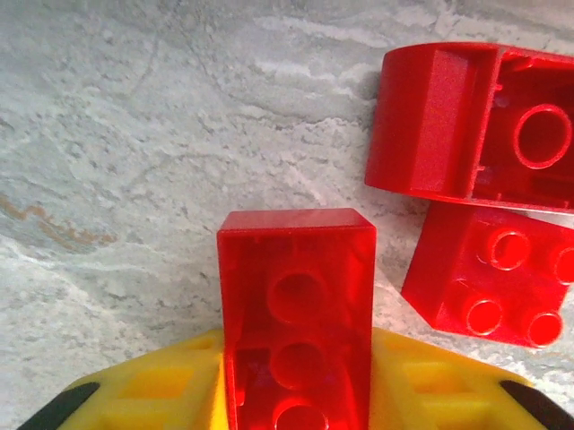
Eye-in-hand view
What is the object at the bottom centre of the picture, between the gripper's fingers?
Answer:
It is a red plastic toy building brick.
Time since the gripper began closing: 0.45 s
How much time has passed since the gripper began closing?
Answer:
0.45 s has passed since the gripper began closing.
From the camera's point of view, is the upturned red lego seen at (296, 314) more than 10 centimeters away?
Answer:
no
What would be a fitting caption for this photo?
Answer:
A gripper with yellow fingers holds a red toy brick above a grey stone-patterned surface, with more red bricks to the right.
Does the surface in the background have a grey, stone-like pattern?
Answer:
Yes, the surface is grey with a veined, stone-like pattern.
